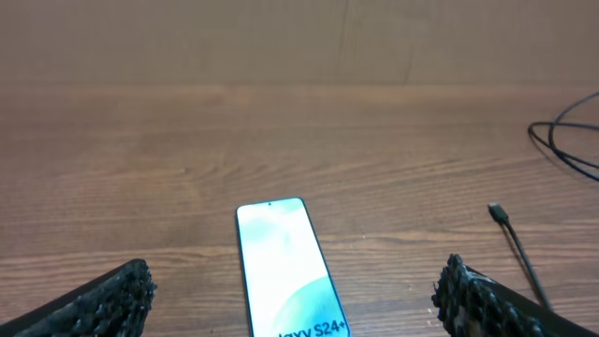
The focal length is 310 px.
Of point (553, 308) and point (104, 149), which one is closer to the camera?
point (553, 308)

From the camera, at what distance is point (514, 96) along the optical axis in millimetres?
609

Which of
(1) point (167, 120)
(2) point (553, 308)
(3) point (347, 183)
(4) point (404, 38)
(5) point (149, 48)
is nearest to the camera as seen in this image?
(2) point (553, 308)

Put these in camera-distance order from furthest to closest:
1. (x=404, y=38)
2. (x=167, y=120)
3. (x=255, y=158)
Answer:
1. (x=404, y=38)
2. (x=167, y=120)
3. (x=255, y=158)

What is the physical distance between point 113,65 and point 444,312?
641 millimetres

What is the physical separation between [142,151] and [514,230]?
47.2 cm

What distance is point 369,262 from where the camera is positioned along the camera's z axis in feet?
0.973

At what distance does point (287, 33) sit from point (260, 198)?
344 millimetres

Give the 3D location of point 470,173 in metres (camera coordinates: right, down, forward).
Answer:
(0.231, 0.006, 0.410)

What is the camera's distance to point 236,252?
299 millimetres

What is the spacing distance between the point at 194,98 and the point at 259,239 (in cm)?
34.3

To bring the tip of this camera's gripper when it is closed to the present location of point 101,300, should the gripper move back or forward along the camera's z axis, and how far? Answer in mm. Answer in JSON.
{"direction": "back", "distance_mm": 22}

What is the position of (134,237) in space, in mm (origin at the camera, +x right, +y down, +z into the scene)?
(-168, 69, 307)

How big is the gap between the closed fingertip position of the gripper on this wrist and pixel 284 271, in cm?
19.0

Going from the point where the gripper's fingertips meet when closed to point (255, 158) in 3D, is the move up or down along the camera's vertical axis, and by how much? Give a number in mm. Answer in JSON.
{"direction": "up", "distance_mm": 48}

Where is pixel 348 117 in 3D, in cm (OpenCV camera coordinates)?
(8.2, -8.7, 51.3)

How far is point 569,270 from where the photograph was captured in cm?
30.0

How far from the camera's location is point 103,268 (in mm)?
278

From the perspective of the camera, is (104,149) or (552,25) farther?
(552,25)

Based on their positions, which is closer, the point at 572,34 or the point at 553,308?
the point at 553,308

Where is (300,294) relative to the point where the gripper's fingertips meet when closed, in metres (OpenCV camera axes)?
(0.002, 0.073, 0.164)

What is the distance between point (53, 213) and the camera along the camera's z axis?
1.067 ft

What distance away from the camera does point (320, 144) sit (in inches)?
17.62

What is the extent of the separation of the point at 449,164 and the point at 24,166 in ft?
1.840

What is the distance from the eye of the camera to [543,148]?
468mm

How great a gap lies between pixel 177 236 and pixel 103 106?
1.091 ft

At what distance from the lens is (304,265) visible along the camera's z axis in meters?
0.281
